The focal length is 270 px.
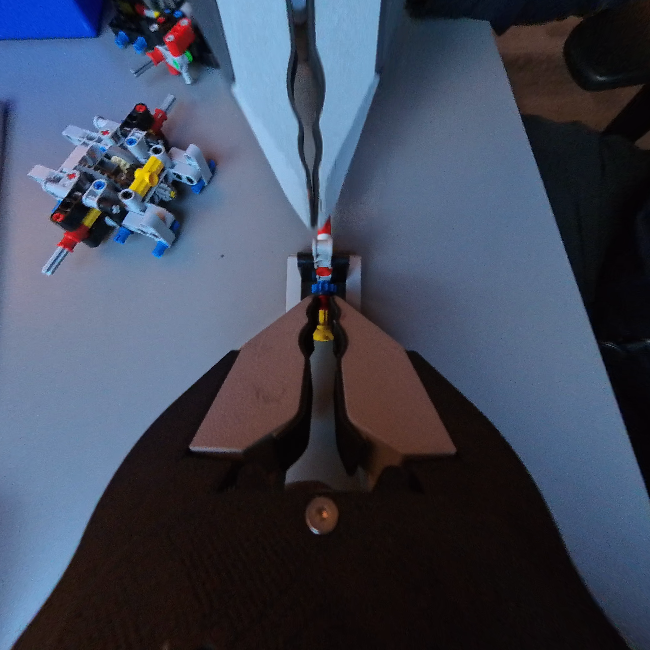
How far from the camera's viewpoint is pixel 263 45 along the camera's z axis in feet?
0.34

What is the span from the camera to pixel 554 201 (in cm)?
28.3

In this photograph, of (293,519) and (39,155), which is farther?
(39,155)

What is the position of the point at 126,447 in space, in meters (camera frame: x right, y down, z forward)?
(-0.101, 0.062, 0.138)

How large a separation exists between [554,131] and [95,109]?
428mm

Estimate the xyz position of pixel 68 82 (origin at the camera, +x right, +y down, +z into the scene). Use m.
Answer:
(-0.183, -0.173, 0.195)

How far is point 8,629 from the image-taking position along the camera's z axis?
0.12 metres

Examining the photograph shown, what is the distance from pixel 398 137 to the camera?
18.5cm

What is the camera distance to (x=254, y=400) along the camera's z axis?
0.252ft

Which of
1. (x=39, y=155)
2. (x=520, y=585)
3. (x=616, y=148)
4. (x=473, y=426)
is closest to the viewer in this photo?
(x=520, y=585)

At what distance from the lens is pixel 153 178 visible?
153mm

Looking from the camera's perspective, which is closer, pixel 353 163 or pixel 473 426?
pixel 473 426

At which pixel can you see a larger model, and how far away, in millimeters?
(116, 186), 151 millimeters

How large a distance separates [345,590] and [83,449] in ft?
0.52

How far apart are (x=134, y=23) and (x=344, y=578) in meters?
0.33

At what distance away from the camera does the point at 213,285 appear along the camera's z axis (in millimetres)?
160

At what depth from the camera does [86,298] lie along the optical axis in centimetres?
15.7

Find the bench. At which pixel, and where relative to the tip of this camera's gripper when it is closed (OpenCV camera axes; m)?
(439, 228), offset (0.072, -0.045, 0.017)

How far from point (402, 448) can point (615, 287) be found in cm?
33.0

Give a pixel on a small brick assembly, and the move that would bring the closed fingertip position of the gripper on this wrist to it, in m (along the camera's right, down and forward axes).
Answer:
[323,271], offset (0.000, -0.013, -0.013)
